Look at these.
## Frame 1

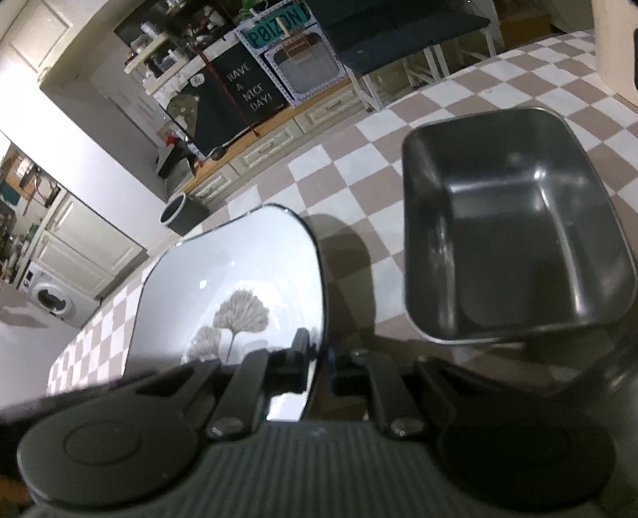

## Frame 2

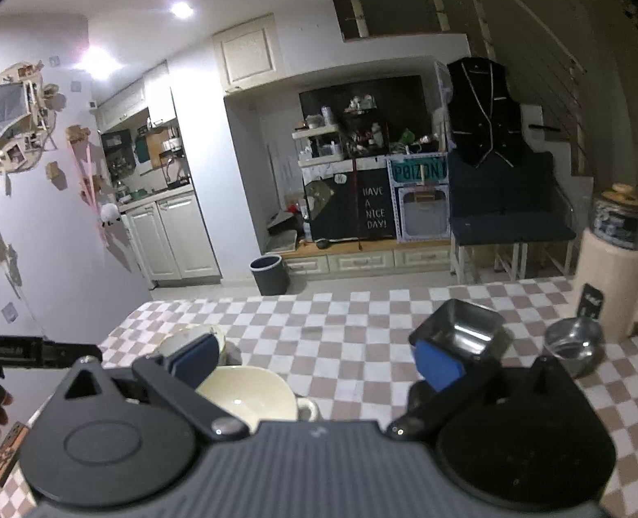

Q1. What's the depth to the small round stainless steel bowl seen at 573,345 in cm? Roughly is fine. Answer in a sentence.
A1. Relative to the camera, the small round stainless steel bowl seen at 573,345 sits at a depth of 32 centimeters.

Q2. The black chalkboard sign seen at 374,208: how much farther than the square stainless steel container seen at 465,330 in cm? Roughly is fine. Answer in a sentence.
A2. In this image, the black chalkboard sign seen at 374,208 is behind the square stainless steel container seen at 465,330 by roughly 159 centimeters.

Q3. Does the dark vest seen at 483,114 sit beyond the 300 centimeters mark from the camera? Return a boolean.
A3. False

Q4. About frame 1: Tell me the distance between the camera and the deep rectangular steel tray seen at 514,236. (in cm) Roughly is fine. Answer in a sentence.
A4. The distance between the lens and the deep rectangular steel tray seen at 514,236 is 17 centimeters.

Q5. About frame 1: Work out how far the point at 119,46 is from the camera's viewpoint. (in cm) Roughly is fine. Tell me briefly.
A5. The camera depth at the point at 119,46 is 130 centimeters.

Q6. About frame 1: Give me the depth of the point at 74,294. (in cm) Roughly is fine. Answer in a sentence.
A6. In camera coordinates, the point at 74,294 has a depth of 206 centimeters.

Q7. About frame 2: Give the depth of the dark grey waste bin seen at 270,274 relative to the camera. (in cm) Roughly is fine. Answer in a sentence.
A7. Looking through the camera, the dark grey waste bin seen at 270,274 is about 210 centimeters away.

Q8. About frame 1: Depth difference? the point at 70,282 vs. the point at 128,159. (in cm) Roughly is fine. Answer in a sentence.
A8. Relative to the camera, the point at 70,282 is deeper than the point at 128,159 by 42 centimeters.

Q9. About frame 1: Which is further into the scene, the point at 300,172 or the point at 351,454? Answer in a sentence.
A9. Looking at the point at 300,172 and the point at 351,454, the one further back is the point at 300,172.

